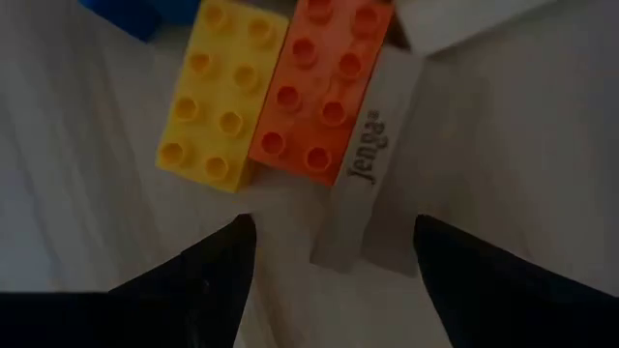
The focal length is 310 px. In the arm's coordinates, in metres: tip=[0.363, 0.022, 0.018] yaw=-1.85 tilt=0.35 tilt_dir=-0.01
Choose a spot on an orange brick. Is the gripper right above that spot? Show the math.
Orange brick: pixel (323, 82)
Going straight down, the gripper lands at: (340, 231)
Gap right in the image ≈ -0.005 m
Gap up in the image ≈ 0.052 m
Image right, in the arm's axes = (cos(yaw), sin(yaw)) = (cos(-1.85), sin(-1.85)) = (-0.276, -0.961)
Image up, in the arm's axes = (-sin(yaw), cos(yaw)) = (0.961, -0.276)
Move = gap right × image right + gap up × image up = -0.005 × (-0.276, -0.961) + 0.052 × (0.961, -0.276) = (0.051, -0.010) m
New position = tip + move = (0.363, 0.022) + (0.051, -0.010) = (0.414, 0.012) m
Length of the move = √(0.051² + (-0.010)²) = 0.052 m
Lined up (within 0.02 m)? 0.052 ≥ 0.02, so no
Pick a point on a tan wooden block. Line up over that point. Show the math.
Tan wooden block: pixel (371, 184)
Going straight down, the gripper lands at: (340, 231)
Gap right in the image ≈ 0.011 m
Gap up in the image ≈ 0.017 m
Image right, in the arm's axes = (cos(yaw), sin(yaw)) = (cos(-1.85), sin(-1.85)) = (-0.276, -0.961)
Image up, in the arm's axes = (-sin(yaw), cos(yaw)) = (0.961, -0.276)
Move = gap right × image right + gap up × image up = 0.011 × (-0.276, -0.961) + 0.017 × (0.961, -0.276) = (0.013, -0.015) m
New position = tip + move = (0.363, 0.022) + (0.013, -0.015) = (0.376, 0.007) m
Length of the move = √(0.013² + (-0.015)²) = 0.01985 m
Lined up already (within 0.02 m)? 0.01985 < 0.02, so yes
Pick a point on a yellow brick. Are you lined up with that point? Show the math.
Yellow brick: pixel (218, 97)
Going straight down, the gripper lands at: (340, 231)
Gap right in the image ≈ -0.042 m
Gap up in the image ≈ 0.047 m
Image right, in the arm's axes = (cos(yaw), sin(yaw)) = (cos(-1.85), sin(-1.85)) = (-0.276, -0.961)
Image up, in the arm's axes = (-sin(yaw), cos(yaw)) = (0.961, -0.276)
Move = gap right × image right + gap up × image up = -0.042 × (-0.276, -0.961) + 0.047 × (0.961, -0.276) = (0.057, 0.027) m
New position = tip + move = (0.363, 0.022) + (0.057, 0.027) = (0.420, 0.049) m
Length of the move = √(0.057² + 0.027²) = 0.063 m
Lined up (within 0.02 m)? 0.063 ≥ 0.02, so no
